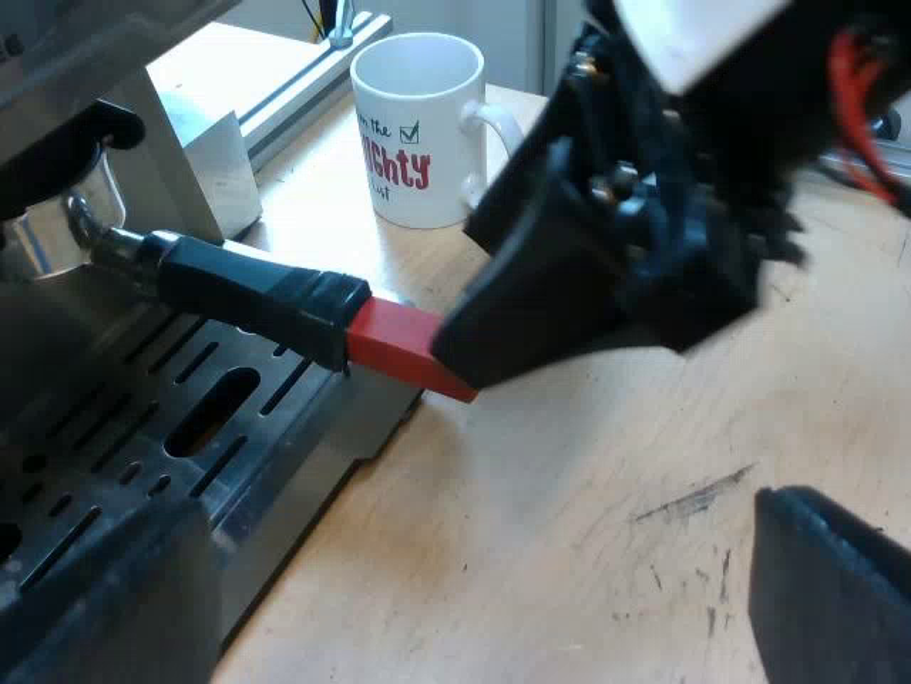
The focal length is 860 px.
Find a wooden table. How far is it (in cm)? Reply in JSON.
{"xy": [570, 513], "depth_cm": 40.7}
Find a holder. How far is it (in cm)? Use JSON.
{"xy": [214, 274], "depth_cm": 29.2}
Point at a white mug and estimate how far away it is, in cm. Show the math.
Pixel: (422, 130)
Opposite edges: (422, 31), (455, 223)
Span in pixels = √((455 - 422)² + (223 - 31)²) = 195 px
Actual span ≈ 12.1 cm
Distance = focal length × actual span / span in pixels = 860 × 12.1 / 195 = 53.4 cm
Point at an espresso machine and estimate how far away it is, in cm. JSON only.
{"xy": [155, 441], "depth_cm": 37.4}
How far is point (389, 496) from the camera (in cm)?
41.7
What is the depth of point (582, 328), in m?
0.228
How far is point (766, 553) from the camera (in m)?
0.116
